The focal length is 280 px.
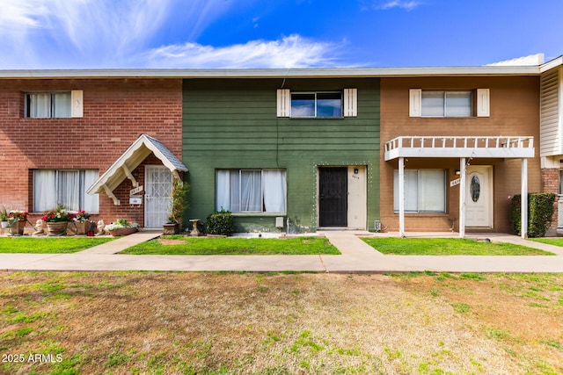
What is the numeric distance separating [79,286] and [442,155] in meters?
9.89

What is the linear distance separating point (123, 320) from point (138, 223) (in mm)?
7710

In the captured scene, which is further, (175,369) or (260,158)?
(260,158)

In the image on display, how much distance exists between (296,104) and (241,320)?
28.2 feet

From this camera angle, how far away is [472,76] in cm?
996

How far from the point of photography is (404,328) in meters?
3.16

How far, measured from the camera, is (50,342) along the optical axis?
9.23 feet

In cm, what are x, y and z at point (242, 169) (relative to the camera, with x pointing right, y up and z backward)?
(-147, 66, -1042)

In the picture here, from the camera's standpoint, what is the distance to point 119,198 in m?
10.2

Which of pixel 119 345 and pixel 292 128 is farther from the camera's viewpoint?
pixel 292 128

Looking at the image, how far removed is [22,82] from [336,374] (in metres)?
13.8

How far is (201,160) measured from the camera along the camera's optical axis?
10.3 m

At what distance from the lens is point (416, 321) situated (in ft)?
10.8

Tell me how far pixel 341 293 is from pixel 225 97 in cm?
837

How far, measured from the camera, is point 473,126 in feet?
32.9

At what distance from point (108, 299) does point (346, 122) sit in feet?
29.0

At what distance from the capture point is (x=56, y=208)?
10.2 m

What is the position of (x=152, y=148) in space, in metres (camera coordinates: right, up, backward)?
(-4.25, 1.28, -9.14)

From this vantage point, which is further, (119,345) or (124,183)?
(124,183)

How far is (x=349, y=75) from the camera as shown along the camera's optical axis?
9781 millimetres

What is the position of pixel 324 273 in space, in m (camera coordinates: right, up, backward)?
(0.80, -1.61, -5.19)
